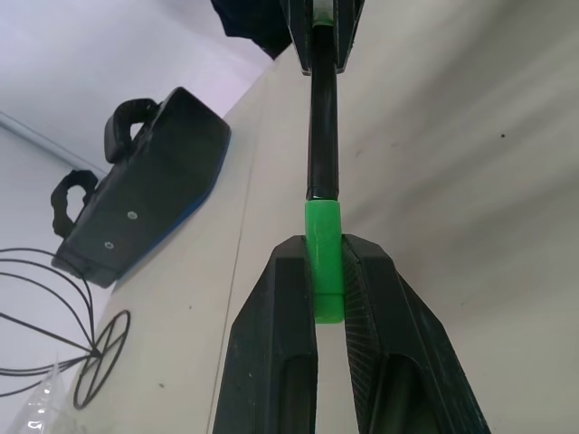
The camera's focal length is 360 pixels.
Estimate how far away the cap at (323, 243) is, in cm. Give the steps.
Actual span ~ 3.2 cm
Opposite edges: (321, 200), (328, 323)
Span in the image = sqrt((328 - 321)**2 + (323 - 200)**2) = 123 px
Depth = focal length * actual span / span in the image = 360 * 3.2 / 123 = 9.4 cm
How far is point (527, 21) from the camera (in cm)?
20.0
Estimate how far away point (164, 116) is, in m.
0.49
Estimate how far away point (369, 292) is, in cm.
6.9
